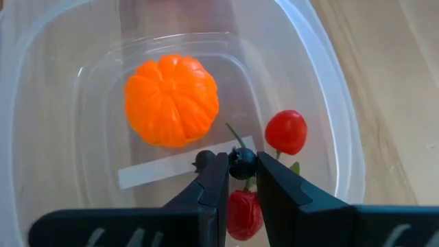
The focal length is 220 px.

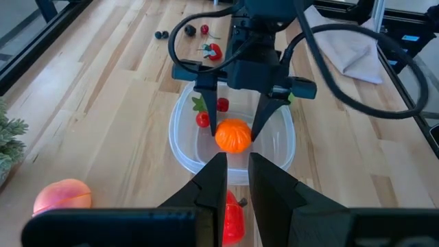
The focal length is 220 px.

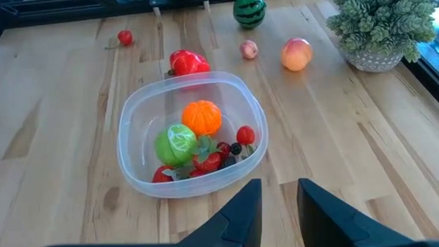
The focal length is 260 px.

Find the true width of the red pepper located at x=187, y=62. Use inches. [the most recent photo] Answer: The width of the red pepper located at x=187, y=62 is 2.1 inches.
